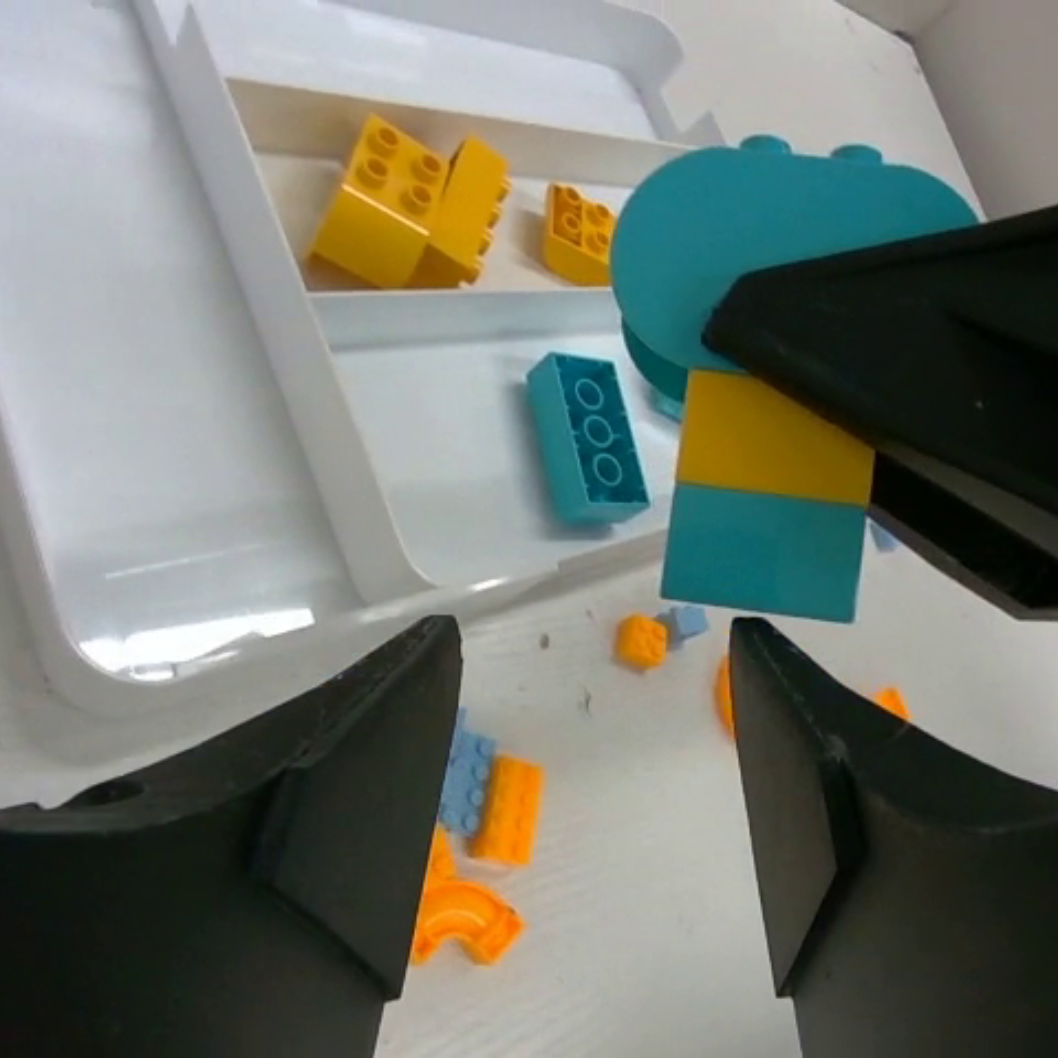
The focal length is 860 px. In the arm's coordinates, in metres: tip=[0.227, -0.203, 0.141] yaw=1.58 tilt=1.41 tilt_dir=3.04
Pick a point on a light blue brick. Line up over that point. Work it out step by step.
Light blue brick: at (574, 391)
Spot straight below the gripper: (338, 782)
Offset right in the picture ≈ 0.058 m
Offset up in the picture ≈ 0.150 m
Picture right, in the arm's axes = (cos(yaw), sin(yaw)) = (cos(1.58), sin(1.58)) = (-0.009, 1.000)
Picture up, in the arm's axes = (-sin(yaw), cos(yaw)) = (-1.000, -0.009)
Move = offset right · picture right + offset up · picture up = 0.058 · (-0.009, 1.000) + 0.150 · (-1.000, -0.009) = (-0.151, 0.057) m
New position = tip + move = (0.227, -0.203) + (-0.151, 0.057) = (0.076, -0.146) m
Distance to move = √((-0.151)² + 0.057²) = 0.161 m
Lined up to begin with (within 0.02 m)? 0.161 ≥ 0.02, so no
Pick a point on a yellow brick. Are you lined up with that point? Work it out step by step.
Yellow brick: at (750, 439)
Spot straight below the gripper: (338, 782)
Offset right in the picture ≈ 0.007 m
Offset up in the picture ≈ 0.026 m
Picture right, in the arm's axes = (cos(yaw), sin(yaw)) = (cos(1.58), sin(1.58)) = (-0.009, 1.000)
Picture up, in the arm's axes = (-sin(yaw), cos(yaw)) = (-1.000, -0.009)
Move = offset right · picture right + offset up · picture up = 0.007 · (-0.009, 1.000) + 0.026 · (-1.000, -0.009) = (-0.026, 0.007) m
New position = tip + move = (0.227, -0.203) + (-0.026, 0.007) = (0.201, -0.196) m
Distance to move = √((-0.026)² + 0.007²) = 0.027 m
Lined up (within 0.02 m)? 0.027 ≥ 0.02, so no
